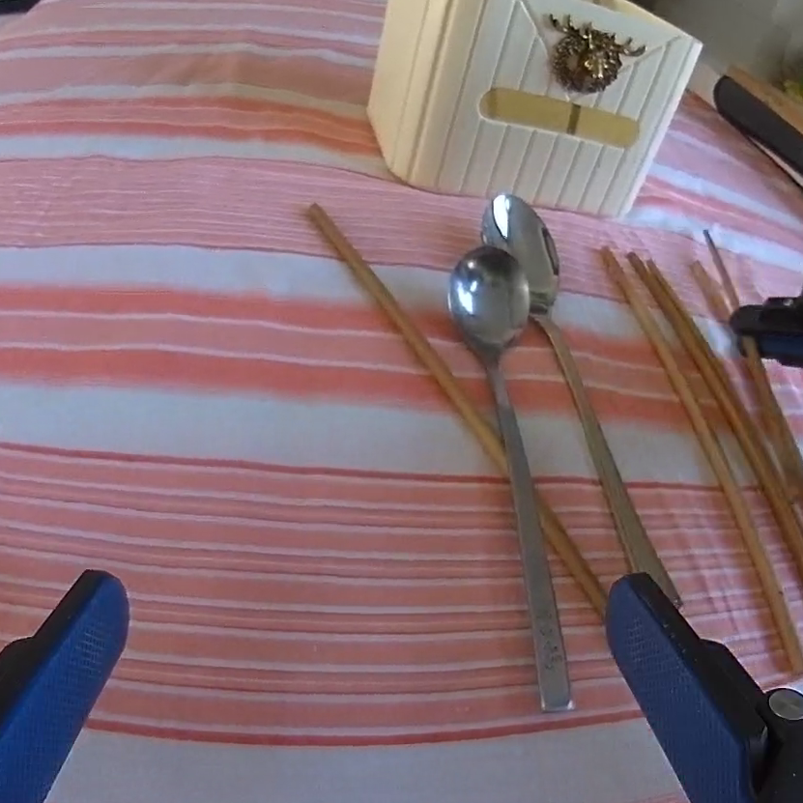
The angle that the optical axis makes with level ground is 48°.
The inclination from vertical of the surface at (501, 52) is 0°.
